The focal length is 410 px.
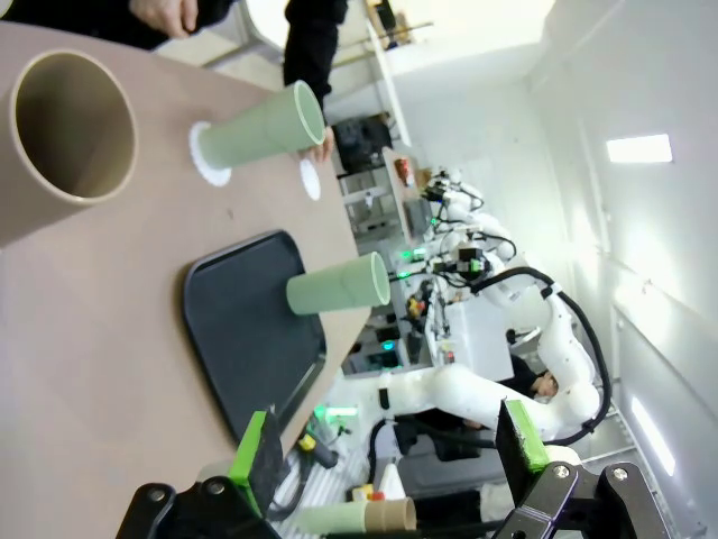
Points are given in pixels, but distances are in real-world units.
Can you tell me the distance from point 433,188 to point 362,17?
92.11 inches

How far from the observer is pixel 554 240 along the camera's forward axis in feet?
15.263

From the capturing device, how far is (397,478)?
50.61 inches

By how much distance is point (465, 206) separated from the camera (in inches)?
94.77

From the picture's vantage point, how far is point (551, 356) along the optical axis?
0.993 meters

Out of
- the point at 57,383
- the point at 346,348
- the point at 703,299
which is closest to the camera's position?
the point at 57,383

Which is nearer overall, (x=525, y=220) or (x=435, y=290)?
(x=435, y=290)

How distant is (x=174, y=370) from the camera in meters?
0.400

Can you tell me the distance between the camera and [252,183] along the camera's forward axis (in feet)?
2.138

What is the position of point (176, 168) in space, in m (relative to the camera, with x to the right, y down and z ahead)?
(-0.226, -0.134, 0.467)

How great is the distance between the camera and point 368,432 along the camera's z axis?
41.60 inches

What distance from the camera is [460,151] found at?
4758 mm

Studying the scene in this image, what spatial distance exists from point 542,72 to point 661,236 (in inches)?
93.52

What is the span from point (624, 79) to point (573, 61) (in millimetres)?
901

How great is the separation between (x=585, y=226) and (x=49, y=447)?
464.2cm

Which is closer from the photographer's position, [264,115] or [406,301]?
[264,115]

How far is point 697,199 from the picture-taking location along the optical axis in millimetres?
1886

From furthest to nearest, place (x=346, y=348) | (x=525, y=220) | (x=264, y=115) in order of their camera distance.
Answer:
(x=525, y=220) → (x=346, y=348) → (x=264, y=115)

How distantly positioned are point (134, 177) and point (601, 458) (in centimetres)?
421.0

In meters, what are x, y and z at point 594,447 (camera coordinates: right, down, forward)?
(2.331, 1.690, 3.354)

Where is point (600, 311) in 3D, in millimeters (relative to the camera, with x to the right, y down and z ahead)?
(2669, 386, 3978)

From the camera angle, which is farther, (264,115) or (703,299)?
(703,299)

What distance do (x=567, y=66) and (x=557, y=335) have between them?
346.4cm
